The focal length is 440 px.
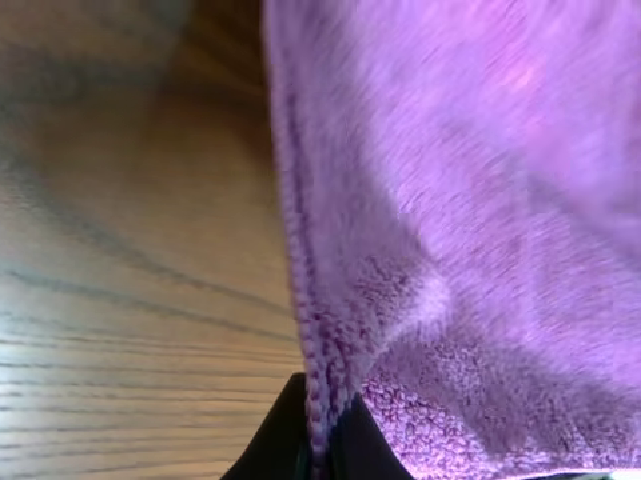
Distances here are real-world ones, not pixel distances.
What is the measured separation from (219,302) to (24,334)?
0.216ft

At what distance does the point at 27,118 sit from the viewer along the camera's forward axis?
12.0 cm

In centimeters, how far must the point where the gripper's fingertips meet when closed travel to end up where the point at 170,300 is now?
8.7

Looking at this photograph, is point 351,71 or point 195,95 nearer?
point 195,95

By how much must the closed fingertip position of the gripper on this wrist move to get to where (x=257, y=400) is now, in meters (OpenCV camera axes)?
(-0.028, 0.041, 0.106)

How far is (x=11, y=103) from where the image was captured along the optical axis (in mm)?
117

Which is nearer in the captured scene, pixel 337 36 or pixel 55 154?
pixel 55 154

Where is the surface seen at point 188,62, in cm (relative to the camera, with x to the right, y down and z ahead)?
(-4.3, -5.8, 14.0)

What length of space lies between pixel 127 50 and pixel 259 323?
11.5 cm

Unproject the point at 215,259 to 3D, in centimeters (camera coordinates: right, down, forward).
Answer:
(-4.0, 0.7, 16.7)

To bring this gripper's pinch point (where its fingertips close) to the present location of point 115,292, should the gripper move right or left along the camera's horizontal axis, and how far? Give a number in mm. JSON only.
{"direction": "left", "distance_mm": 69}

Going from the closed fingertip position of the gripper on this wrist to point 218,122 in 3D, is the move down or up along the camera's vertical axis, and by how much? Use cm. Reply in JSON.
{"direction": "up", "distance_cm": 7.5}

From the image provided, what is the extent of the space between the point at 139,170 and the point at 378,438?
0.378 feet

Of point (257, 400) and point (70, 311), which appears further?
point (257, 400)

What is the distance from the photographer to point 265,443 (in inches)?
2.47

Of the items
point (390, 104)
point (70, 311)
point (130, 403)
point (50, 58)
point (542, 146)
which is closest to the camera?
point (50, 58)

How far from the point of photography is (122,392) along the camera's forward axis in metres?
0.161

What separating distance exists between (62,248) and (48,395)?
0.174 ft

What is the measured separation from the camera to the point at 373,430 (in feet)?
0.221

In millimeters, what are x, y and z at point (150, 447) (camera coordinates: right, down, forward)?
(-70, 85, 175)

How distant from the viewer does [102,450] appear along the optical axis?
0.163 meters

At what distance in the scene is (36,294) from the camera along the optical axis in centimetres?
13.5

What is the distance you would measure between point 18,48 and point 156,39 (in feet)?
0.122

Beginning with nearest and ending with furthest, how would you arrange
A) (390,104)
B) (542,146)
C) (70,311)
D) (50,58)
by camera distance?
(50,58), (70,311), (390,104), (542,146)

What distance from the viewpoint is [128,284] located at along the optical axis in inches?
5.93

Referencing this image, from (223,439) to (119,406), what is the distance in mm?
54

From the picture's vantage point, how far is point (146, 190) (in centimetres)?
14.4
